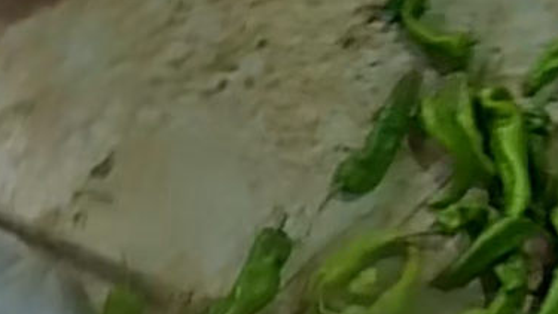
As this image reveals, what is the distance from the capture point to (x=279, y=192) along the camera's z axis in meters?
1.220

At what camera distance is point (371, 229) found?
1.219m

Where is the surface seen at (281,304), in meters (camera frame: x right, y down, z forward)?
(0.004, 0.196, 1.224)

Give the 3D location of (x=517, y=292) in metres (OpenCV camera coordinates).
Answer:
(0.311, 0.176, 1.179)

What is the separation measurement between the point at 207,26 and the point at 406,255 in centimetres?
40.4

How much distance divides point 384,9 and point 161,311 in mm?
500

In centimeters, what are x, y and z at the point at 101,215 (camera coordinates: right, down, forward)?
(-23.0, 7.7, 123.0)

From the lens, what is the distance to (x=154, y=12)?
1.280 m

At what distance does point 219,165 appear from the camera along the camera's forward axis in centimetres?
123.0

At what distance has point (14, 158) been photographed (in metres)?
1.258

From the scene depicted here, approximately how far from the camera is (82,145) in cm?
125.6

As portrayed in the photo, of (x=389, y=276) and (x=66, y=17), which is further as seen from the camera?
(x=66, y=17)

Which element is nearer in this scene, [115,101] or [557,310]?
[557,310]

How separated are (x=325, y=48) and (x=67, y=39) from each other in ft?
1.142

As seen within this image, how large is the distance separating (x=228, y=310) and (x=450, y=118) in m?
0.383

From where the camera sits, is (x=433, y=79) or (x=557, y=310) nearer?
(x=557, y=310)

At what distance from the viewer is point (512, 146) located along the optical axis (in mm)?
1184

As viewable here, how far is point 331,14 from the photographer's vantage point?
4.123ft

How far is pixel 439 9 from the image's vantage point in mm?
1256

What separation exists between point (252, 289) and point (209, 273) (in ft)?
0.197

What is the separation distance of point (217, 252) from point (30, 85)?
34.1 cm
